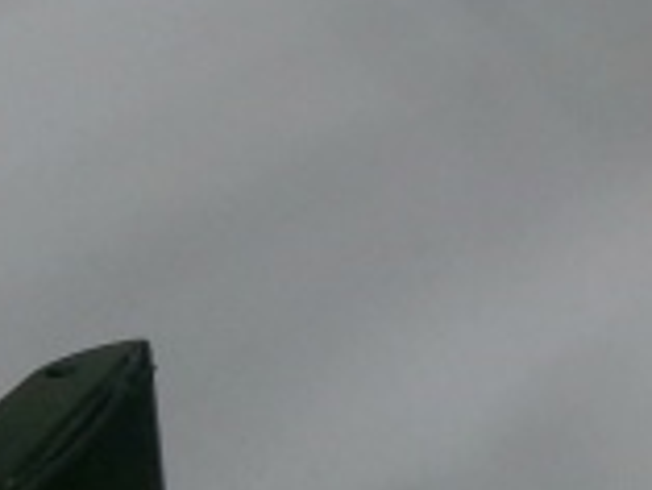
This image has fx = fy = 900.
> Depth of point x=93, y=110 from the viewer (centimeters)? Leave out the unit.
20.0
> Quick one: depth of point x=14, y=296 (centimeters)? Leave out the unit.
16.9
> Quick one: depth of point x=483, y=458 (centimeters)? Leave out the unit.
14.6
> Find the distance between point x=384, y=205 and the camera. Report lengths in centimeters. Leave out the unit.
18.3
